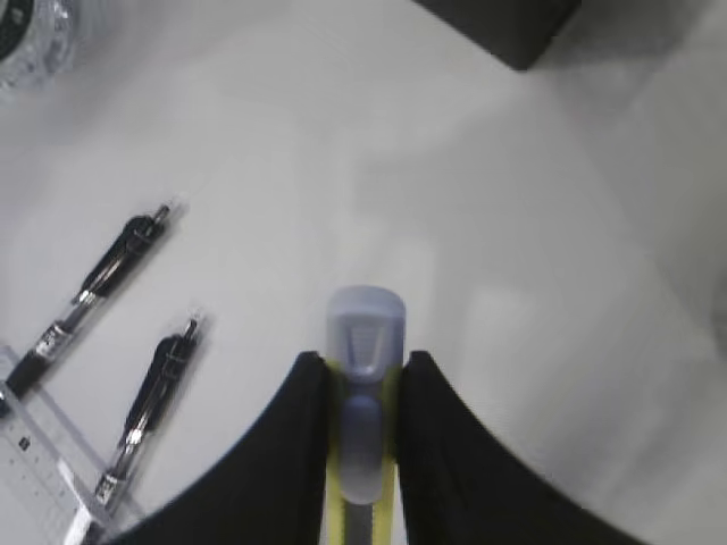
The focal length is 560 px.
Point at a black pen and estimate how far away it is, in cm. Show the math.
Location: (142, 232)
Endpoints: (14, 393), (162, 206)
Size in the image = sqrt((162 - 14)^2 + (393 - 206)^2) = 238 px
Physical size: about 11.4 cm
Distance = focal length * physical size / size in the image = 560 * 11.4 / 238 = 26.8 cm
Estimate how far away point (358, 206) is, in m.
0.246
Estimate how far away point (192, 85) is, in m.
0.272
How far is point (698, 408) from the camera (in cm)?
20.5
